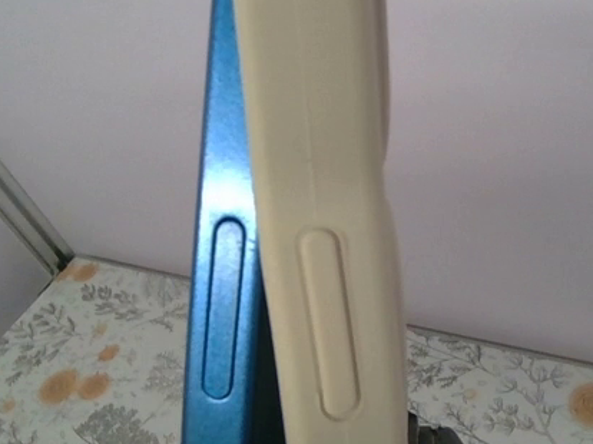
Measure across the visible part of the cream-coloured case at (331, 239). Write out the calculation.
True span ≈ 1.2 cm
Edge pixels: (261, 244), (394, 236)
Span in the image = √((394 − 261)² + (244 − 236)²) = 133 px
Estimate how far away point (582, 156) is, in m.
0.36
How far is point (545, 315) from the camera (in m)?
0.48
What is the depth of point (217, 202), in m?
0.06
